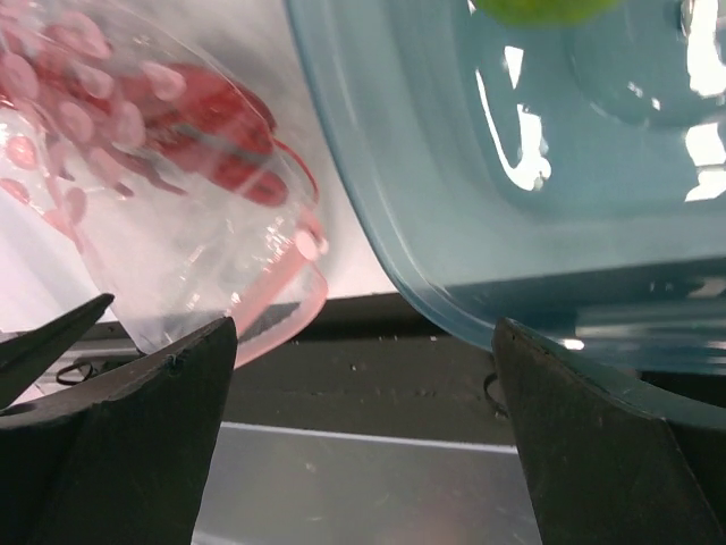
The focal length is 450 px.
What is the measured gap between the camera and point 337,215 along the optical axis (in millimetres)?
315

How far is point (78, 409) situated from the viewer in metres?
0.07

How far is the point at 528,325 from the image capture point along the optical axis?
0.31m

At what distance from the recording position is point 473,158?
25.4cm

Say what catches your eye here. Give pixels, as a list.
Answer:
- ball (533, 9)

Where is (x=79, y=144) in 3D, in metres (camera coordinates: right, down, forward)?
(-0.202, -0.090, 0.310)

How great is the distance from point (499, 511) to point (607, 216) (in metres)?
0.33

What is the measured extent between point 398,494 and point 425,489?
0.136ft

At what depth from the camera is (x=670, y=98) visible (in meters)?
0.20

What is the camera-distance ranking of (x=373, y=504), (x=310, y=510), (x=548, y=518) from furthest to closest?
1. (x=310, y=510)
2. (x=373, y=504)
3. (x=548, y=518)

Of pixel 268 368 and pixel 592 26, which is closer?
pixel 592 26

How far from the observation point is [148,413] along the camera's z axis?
0.09 metres

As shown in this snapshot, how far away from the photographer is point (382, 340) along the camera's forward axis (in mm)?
365

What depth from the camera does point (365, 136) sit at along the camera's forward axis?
0.640ft

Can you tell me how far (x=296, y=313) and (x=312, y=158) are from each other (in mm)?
131

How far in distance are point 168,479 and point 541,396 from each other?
0.300 feet

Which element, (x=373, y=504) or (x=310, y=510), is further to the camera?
(x=310, y=510)

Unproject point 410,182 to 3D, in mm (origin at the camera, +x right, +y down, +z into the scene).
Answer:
(29, -57, 281)
